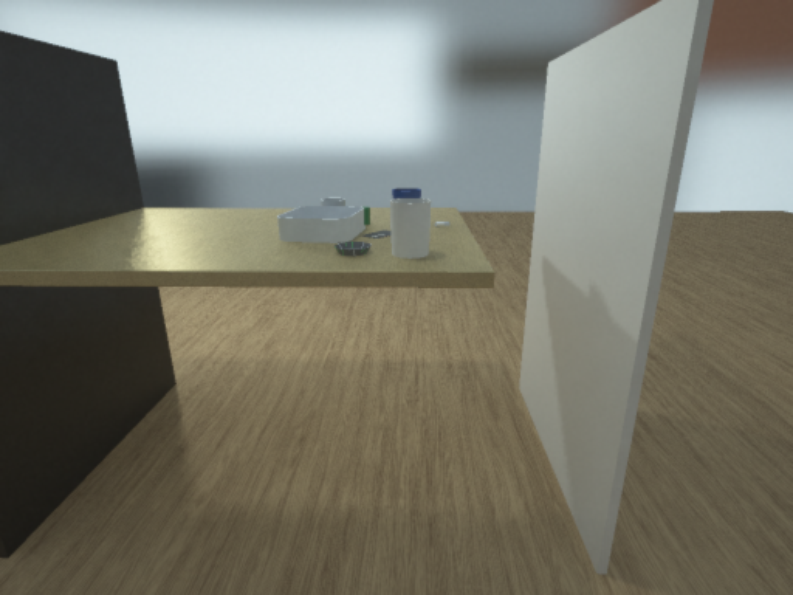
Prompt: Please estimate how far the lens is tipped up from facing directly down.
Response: 71 degrees

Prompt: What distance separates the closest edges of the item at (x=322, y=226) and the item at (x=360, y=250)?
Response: 2.5 in

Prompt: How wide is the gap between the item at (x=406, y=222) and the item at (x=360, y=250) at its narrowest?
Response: 1.6 in

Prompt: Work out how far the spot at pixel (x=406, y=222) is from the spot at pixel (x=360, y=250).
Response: 4.1 in

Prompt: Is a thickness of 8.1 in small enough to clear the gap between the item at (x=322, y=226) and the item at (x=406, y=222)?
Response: no

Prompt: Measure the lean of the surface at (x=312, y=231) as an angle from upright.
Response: 0 degrees

